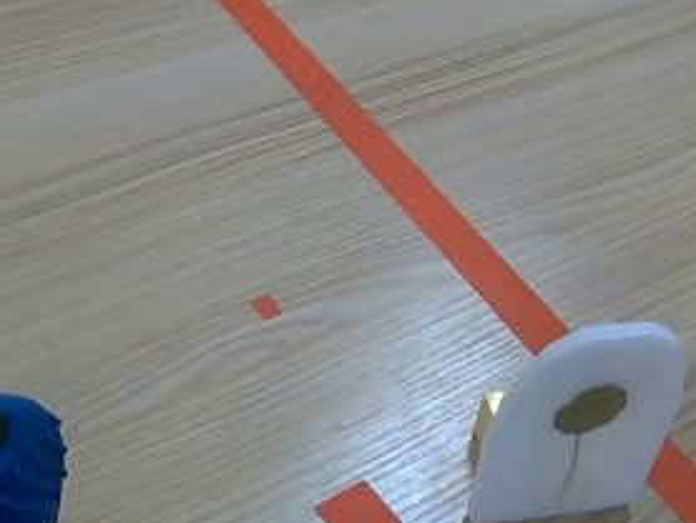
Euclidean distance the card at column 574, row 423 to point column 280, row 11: 25 centimetres
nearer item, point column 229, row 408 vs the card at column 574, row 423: the card at column 574, row 423
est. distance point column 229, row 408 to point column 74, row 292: 7 centimetres
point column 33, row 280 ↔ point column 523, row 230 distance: 18 centimetres
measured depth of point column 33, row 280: 34 centimetres
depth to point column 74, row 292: 34 centimetres
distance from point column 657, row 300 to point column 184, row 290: 17 centimetres
